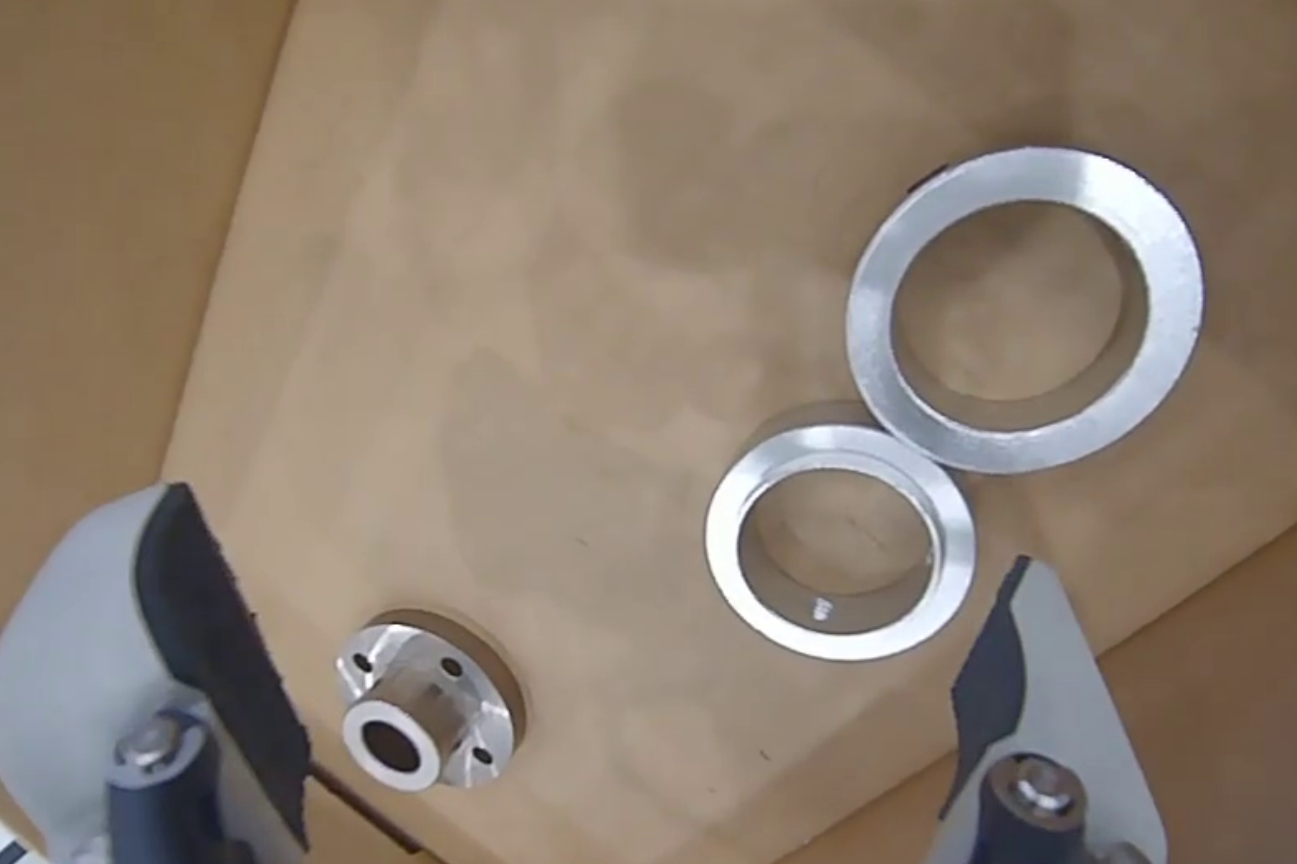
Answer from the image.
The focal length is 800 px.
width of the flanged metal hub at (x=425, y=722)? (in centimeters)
Just about 4.5 centimeters.
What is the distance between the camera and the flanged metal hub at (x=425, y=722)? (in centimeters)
It's 20.0 centimeters away.
